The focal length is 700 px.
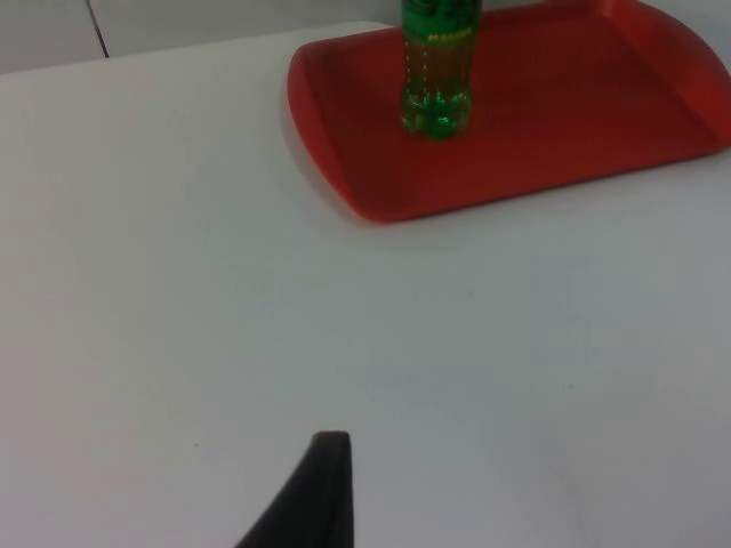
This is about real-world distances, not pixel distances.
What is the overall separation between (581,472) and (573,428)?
0.03 meters

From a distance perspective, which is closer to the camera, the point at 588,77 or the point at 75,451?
the point at 75,451

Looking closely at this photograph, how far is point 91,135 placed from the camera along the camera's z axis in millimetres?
634

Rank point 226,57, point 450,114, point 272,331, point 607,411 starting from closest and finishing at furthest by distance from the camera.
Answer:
point 607,411
point 272,331
point 450,114
point 226,57

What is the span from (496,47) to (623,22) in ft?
0.44

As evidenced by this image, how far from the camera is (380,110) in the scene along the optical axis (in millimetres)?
645

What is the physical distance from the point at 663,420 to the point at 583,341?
0.232ft

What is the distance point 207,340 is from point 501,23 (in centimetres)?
46.8

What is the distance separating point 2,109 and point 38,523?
42.4cm

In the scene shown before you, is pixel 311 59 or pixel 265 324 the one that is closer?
pixel 265 324

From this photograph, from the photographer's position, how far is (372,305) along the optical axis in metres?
0.50

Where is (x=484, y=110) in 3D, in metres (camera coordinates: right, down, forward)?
(0.105, -0.162, 0.642)

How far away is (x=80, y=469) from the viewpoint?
0.42 meters

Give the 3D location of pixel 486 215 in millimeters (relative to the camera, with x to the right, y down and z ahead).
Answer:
(93, -57, 560)

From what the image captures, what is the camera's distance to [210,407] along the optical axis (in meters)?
0.45

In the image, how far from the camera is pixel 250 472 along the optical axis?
422 mm

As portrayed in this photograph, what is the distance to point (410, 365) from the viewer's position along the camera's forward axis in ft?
1.54

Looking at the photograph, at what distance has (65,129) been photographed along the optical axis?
64.0 centimetres

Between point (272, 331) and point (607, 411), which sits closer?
point (607, 411)

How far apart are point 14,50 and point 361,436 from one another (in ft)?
1.72

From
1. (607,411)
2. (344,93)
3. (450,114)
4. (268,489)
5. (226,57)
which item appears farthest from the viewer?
(226,57)

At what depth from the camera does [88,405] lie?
0.45 metres

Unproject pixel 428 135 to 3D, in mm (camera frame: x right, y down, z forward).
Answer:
(52, -133, 614)
